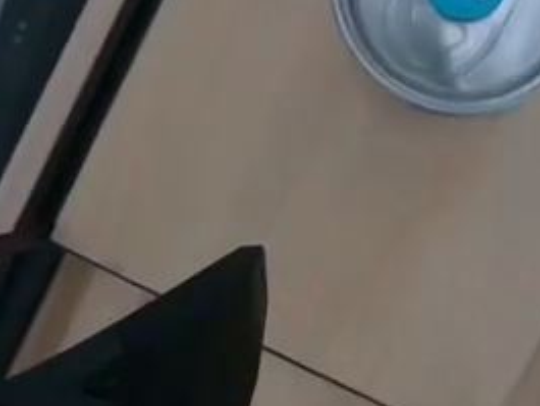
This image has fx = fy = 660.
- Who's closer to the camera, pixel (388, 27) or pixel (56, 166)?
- pixel (388, 27)
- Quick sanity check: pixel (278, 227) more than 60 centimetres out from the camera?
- no
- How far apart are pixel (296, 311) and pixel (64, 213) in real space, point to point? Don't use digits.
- ten centimetres
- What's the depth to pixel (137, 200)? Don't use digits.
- twenty-seven centimetres
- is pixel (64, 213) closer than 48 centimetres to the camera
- yes
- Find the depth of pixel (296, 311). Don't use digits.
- twenty-seven centimetres
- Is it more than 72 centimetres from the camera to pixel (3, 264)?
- no
